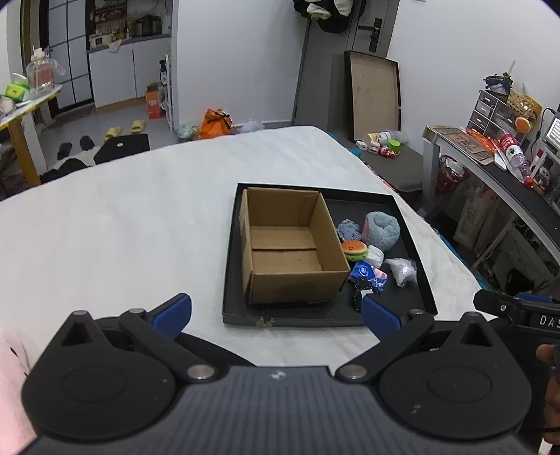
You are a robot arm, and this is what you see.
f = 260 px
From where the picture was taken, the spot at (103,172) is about 25.2 in away.
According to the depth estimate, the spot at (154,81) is 82.4 in from the camera.
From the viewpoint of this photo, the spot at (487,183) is 18.1 in away.
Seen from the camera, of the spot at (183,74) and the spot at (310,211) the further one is the spot at (183,74).
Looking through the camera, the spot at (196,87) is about 55.3 in away.
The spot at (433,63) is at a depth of 30.7 in.
